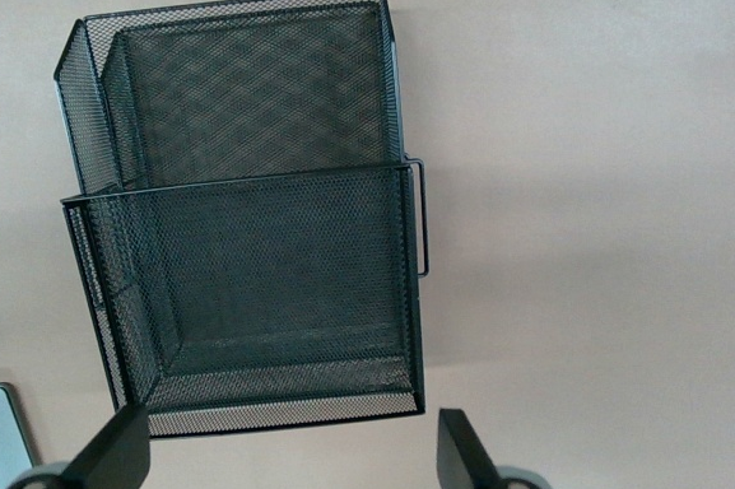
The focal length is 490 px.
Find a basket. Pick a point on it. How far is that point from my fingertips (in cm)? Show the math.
Where the fingertips would meet: at (297, 420), depth ≈ 16.4 cm
Basket: at (243, 227), depth ≈ 50.3 cm
Forward = object depth − fingertip depth = 50.3 − 16.4 = 33.9 cm
Right of the fingertips ≈ -7.7 cm
Down from the fingertips ≈ -7.4 cm
Total distance = √(forward² + right² + down²) = √(33.9² + (-7.7)² + (-7.4)²) = 35.5 cm
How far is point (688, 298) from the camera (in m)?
0.529
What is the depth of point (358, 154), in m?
0.488
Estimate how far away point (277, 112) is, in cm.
47.7
